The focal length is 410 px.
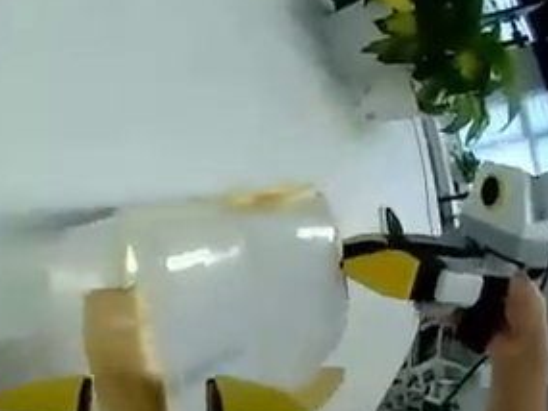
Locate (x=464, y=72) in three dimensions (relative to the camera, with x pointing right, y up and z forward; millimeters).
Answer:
(284, 177, 512)

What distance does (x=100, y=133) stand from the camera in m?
0.200

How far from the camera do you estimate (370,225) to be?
0.616 metres

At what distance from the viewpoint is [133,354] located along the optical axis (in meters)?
0.118

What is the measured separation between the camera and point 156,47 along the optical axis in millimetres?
254

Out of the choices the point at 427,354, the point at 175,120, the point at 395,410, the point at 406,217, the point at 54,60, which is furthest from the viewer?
the point at 395,410

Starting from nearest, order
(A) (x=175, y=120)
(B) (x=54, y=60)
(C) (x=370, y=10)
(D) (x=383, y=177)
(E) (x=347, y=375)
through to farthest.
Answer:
(B) (x=54, y=60)
(A) (x=175, y=120)
(E) (x=347, y=375)
(C) (x=370, y=10)
(D) (x=383, y=177)

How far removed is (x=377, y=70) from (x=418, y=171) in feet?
2.404

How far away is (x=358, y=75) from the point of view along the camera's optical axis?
0.601 m

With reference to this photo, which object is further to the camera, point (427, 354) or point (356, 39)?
point (427, 354)

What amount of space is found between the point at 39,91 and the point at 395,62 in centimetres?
49.7

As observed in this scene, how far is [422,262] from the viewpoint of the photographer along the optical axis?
24.2 cm

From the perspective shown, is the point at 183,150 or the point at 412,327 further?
the point at 412,327

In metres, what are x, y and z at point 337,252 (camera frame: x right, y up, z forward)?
(0.040, -0.028, 0.248)

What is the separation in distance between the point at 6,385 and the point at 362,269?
7.97 inches

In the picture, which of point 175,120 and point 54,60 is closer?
point 54,60

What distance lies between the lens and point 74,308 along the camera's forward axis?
0.552ft

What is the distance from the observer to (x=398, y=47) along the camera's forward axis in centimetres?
51.9

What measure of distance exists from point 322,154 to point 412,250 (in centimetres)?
25.1

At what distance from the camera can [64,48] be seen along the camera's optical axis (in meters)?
0.185

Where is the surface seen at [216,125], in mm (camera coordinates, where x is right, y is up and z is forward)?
(-42, 60, 299)

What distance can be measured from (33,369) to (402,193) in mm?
886

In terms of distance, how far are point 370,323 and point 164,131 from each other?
0.437 meters
